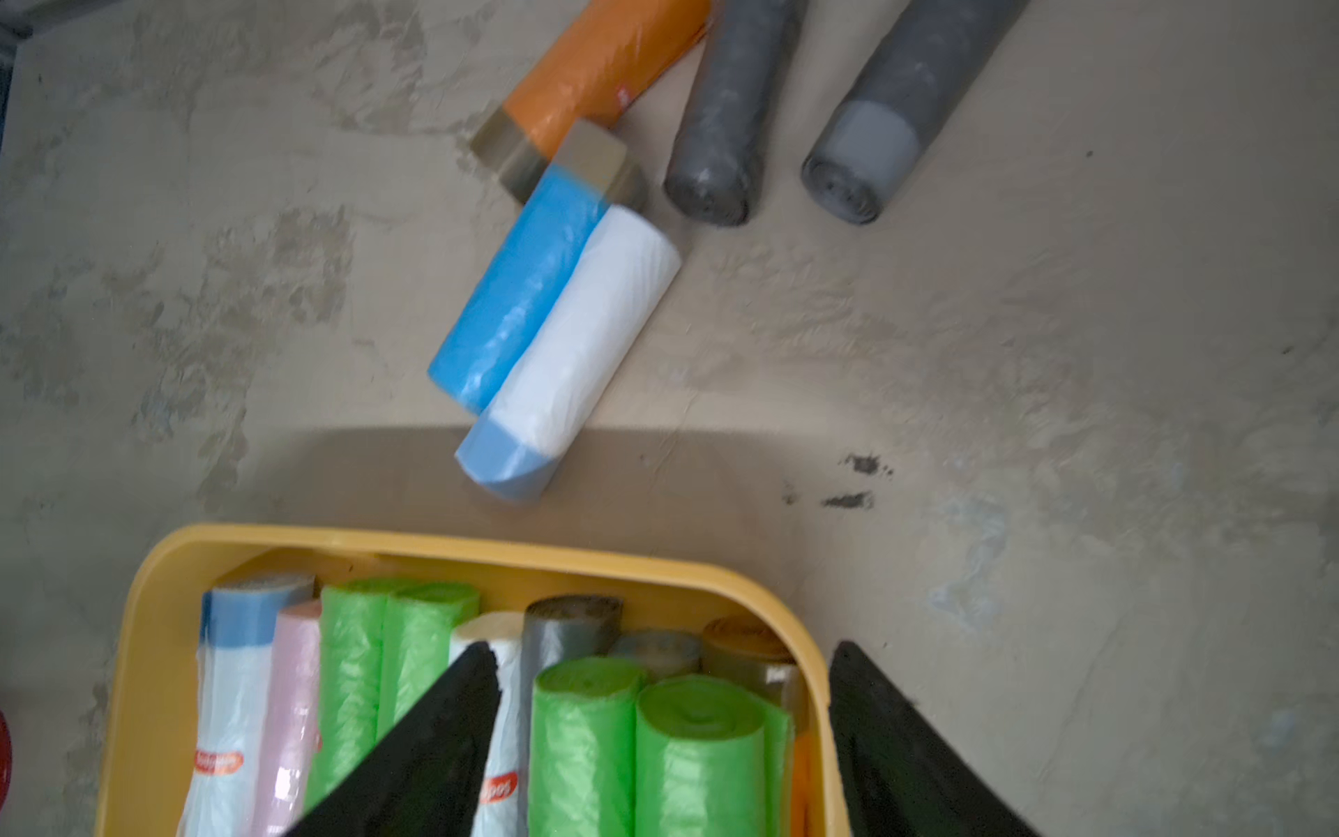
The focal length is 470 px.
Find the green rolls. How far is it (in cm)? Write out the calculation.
Pixel: (696, 753)
Edge pixels: (636, 755), (764, 755)
Size in the image = 764 − 636 = 128 px
Real size ≈ 4.4 cm
Depth = focal length × real size ÷ size in the image = 470 × 4.4 ÷ 128 = 16.2 cm
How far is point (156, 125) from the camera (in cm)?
39.7
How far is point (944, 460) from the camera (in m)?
0.224
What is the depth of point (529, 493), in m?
0.249
